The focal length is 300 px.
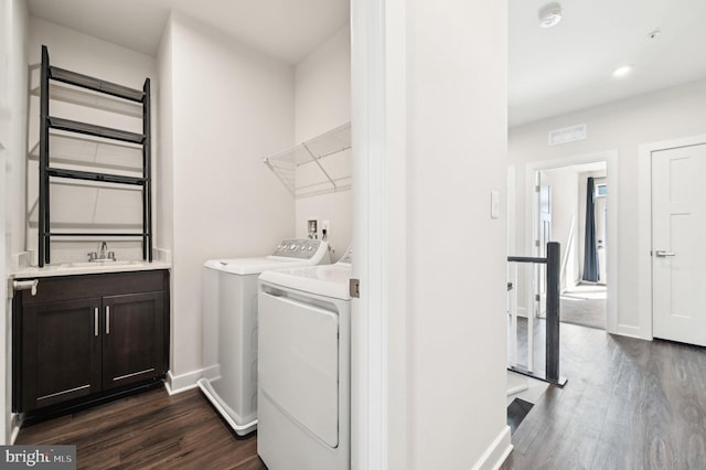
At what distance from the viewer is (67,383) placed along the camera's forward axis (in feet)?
5.95

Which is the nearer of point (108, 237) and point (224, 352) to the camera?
point (224, 352)

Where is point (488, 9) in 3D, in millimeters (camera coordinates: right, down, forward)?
(591, -987, 1328)

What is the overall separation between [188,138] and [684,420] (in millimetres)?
3629

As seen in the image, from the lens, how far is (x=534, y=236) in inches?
157

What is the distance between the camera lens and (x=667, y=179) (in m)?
3.05

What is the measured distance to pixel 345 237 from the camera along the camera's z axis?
2297mm

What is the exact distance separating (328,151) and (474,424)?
1974mm

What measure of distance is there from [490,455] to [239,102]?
2823 millimetres

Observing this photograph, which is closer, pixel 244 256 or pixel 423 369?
pixel 423 369

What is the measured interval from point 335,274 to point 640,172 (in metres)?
3.67

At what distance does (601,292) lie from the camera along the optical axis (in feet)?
18.7

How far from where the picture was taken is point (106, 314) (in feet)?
6.35

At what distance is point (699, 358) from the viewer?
270 cm

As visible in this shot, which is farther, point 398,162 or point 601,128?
point 601,128

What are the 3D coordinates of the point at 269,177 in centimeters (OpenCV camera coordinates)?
(-73, -51, 267)

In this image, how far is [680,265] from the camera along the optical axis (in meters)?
3.01

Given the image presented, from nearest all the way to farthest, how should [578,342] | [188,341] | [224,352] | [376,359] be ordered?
[376,359] → [224,352] → [188,341] → [578,342]

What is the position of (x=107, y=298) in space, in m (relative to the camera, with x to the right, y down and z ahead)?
(-1.57, 0.40, 1.94)

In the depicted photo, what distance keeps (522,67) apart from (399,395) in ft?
9.94

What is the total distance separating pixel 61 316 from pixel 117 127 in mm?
1545

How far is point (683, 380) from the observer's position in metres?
2.28

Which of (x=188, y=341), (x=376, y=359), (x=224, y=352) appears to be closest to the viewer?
(x=376, y=359)
